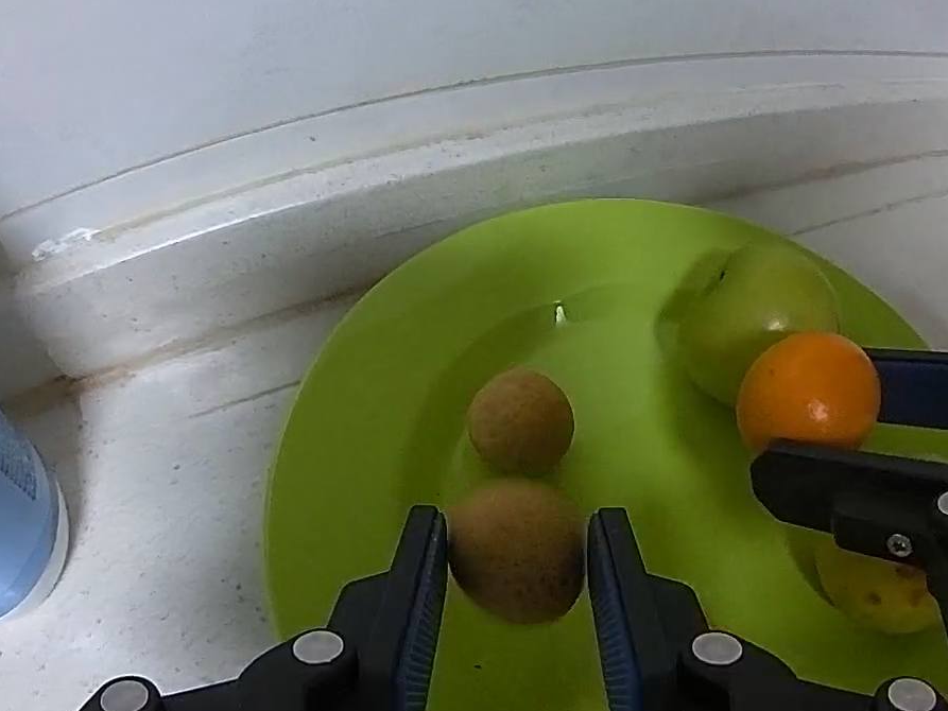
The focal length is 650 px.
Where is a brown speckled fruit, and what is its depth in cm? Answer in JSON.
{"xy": [515, 557], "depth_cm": 10.5}
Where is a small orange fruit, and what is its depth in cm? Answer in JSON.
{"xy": [810, 389], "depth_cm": 12.7}
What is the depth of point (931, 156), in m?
0.317
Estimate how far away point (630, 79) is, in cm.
21.2
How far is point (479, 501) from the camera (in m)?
0.111
